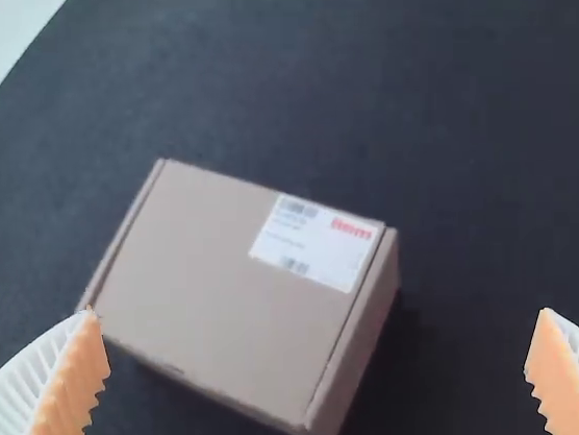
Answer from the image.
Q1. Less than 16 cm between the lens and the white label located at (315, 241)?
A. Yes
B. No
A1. B.

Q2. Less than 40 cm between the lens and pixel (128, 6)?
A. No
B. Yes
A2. A.

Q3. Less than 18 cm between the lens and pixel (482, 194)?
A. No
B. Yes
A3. A.

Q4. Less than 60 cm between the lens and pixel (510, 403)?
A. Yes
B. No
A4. A.

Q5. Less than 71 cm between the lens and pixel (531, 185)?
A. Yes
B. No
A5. A.

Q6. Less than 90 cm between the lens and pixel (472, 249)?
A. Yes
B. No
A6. A.

